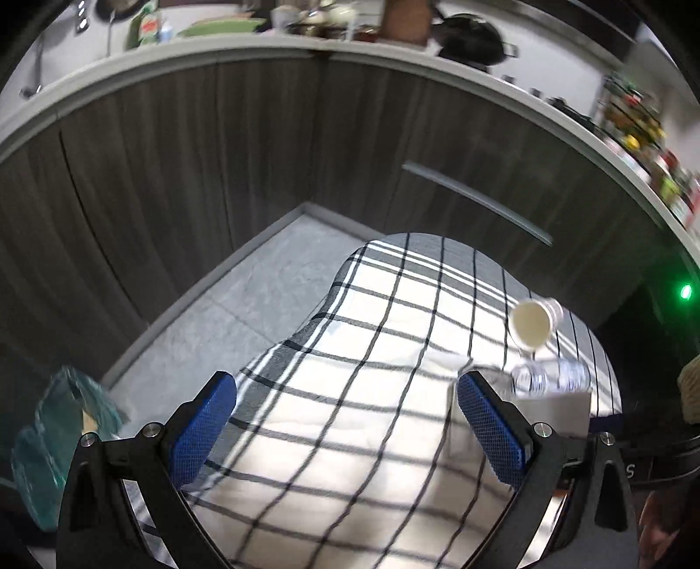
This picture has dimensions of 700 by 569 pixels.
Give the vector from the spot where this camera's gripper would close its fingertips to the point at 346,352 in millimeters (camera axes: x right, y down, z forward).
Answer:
(1, 28, 168)

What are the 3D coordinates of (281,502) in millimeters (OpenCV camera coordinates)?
(-58, 185, 185)

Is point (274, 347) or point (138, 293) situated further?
point (138, 293)

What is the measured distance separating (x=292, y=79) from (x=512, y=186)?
79.8 centimetres

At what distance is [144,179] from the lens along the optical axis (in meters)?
0.445

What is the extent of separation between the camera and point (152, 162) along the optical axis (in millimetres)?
440

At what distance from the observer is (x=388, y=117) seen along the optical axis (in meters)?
0.755

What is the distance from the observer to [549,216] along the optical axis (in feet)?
2.207

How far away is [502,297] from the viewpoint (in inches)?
15.75

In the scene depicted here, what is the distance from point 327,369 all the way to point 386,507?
160 millimetres

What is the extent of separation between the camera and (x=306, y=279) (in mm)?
1023

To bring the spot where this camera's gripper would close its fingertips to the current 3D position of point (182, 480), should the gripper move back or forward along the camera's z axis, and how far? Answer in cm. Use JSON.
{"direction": "back", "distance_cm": 7.4}

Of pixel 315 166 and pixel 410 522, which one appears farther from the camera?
pixel 315 166

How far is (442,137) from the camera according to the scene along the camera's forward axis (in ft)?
2.341

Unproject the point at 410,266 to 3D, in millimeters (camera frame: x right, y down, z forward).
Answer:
(100, -46, 406)

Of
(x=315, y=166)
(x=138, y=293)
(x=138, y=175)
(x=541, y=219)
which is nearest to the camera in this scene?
(x=138, y=175)

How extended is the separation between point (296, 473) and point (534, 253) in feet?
3.206

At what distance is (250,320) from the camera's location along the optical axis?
2.864 feet

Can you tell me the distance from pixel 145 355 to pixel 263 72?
3.162 feet

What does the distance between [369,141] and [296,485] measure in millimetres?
986

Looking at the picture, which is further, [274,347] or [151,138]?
[151,138]

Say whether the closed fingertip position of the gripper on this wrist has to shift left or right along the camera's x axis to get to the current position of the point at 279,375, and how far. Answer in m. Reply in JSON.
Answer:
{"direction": "left", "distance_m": 0.070}

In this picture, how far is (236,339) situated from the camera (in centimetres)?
81.9

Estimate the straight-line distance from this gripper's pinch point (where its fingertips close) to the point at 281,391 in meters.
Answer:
0.156

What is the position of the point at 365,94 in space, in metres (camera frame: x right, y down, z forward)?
(0.067, -0.690, 0.725)

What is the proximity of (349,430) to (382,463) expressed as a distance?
0.048 m

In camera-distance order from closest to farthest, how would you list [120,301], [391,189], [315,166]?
[120,301], [391,189], [315,166]
